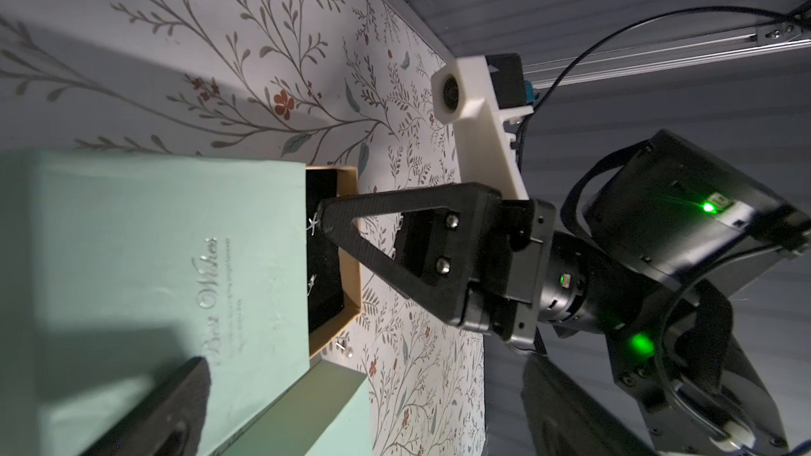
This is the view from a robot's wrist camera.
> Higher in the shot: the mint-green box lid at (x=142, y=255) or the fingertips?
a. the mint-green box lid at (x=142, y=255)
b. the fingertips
a. the mint-green box lid at (x=142, y=255)
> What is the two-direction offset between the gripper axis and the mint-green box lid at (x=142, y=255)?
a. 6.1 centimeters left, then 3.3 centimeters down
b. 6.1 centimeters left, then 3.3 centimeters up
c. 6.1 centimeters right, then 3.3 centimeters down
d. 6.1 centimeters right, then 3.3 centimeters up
b. 6.1 centimeters left, then 3.3 centimeters up
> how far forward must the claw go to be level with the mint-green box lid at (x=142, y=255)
0.9 centimeters
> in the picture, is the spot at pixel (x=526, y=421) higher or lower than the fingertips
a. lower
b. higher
a. lower
